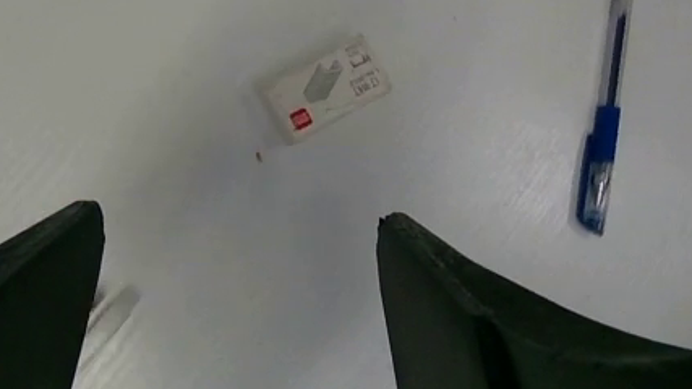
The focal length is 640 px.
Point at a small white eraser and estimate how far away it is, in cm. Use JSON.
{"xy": [318, 93], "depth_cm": 30.7}
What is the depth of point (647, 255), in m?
0.32
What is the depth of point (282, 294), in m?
0.30
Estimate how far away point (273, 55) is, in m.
0.31
